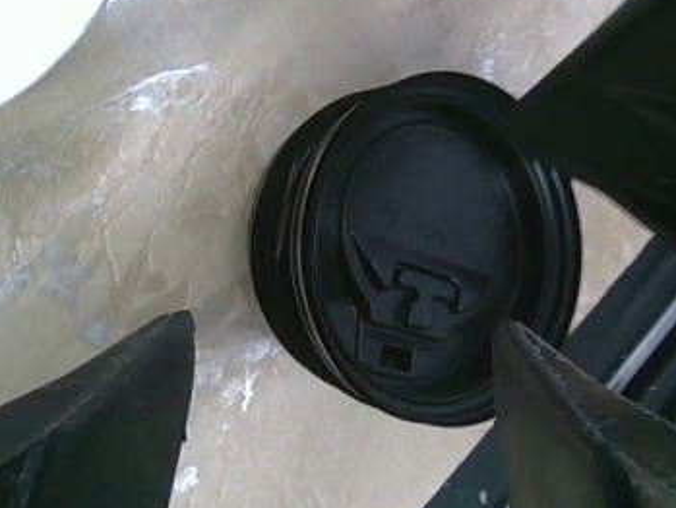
(1) Between the lid at 415,247 and point 386,210, what's the distance?
Solution: 0.5 inches
(2) Say whether the lid at 415,247 is located less than 14 inches from the camera that shot this.
[A] No [B] Yes
Solution: [B]
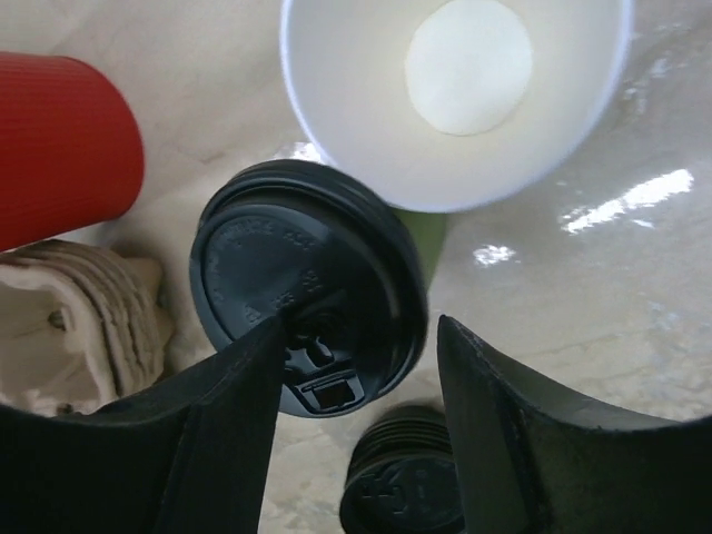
(3) Between point 515,474 and the black lid at 292,278, what's the distance?
[A] 13.7 inches [B] 6.9 inches [C] 3.4 inches
Solution: [C]
(4) Say whether the black lid at 292,278 is located less than 10 inches from the camera that shot this.
[A] Yes [B] No
Solution: [A]
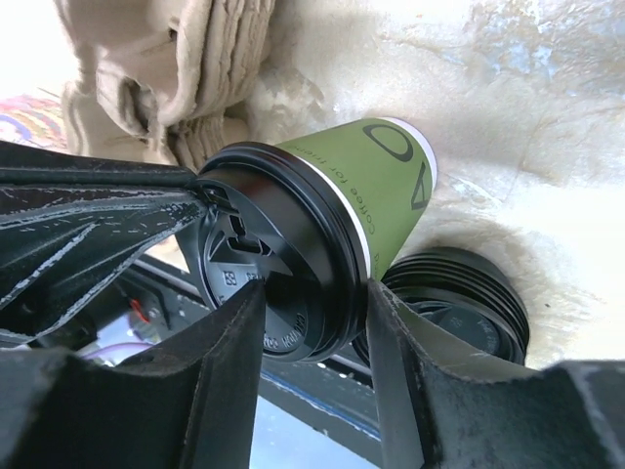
(5) Between the black lid at 274,258 and point 65,121, what's the distance?
[A] 22.4 inches [B] 13.3 inches [C] 7.9 inches
Solution: [C]
(6) Say whether the black lid at 274,258 is located less than 9 inches from the camera that shot this.
[A] Yes [B] No
Solution: [A]
